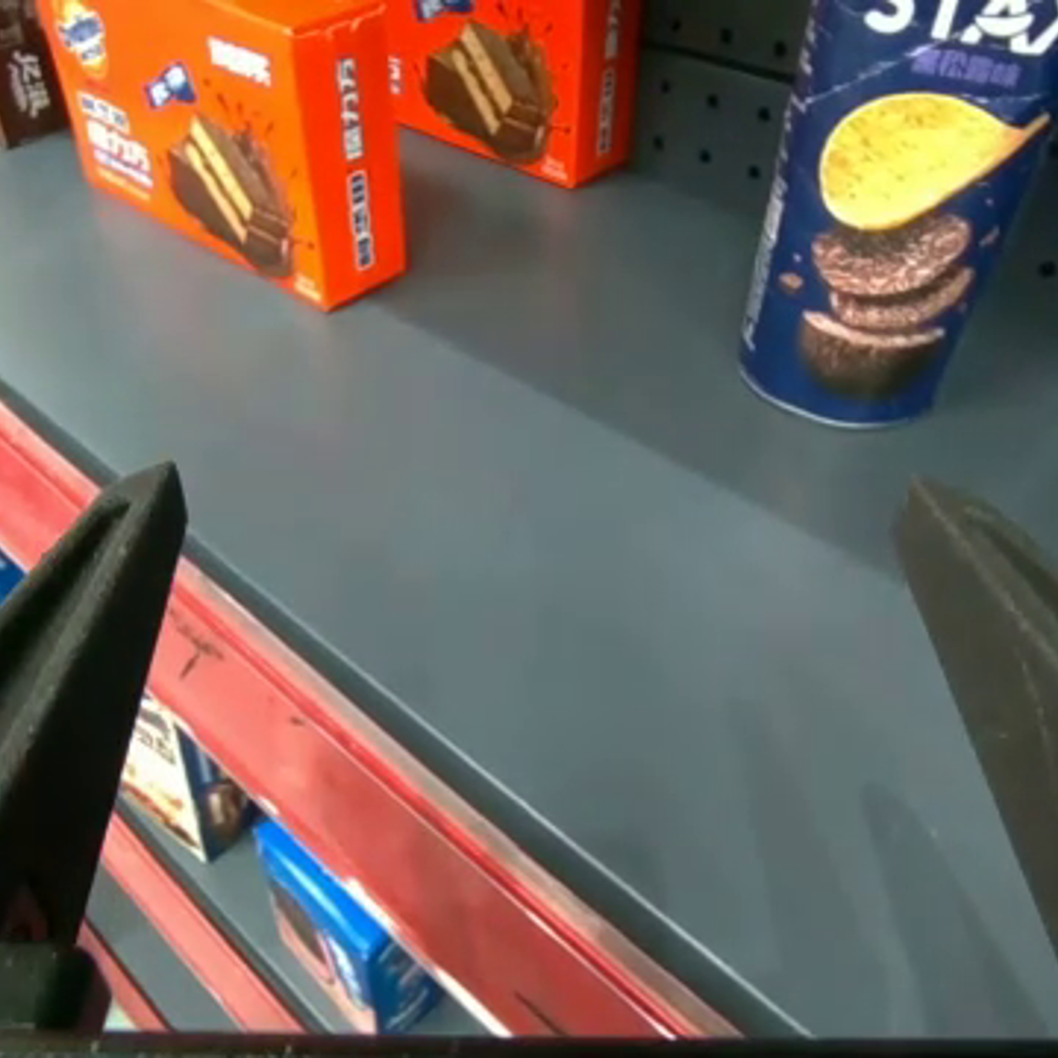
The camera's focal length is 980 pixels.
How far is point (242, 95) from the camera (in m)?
0.35
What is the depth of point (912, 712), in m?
0.26
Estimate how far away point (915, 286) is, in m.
0.30
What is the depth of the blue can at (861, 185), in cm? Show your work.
Actual size: about 7.1 cm
Edges: (776, 164), (1010, 223)
Size in the image = sqrt((1010 - 776)^2 + (223 - 164)^2) = 241 px
Distance = focal length * actual size / size in the image = 980 * 7.1 / 241 = 28.9 cm
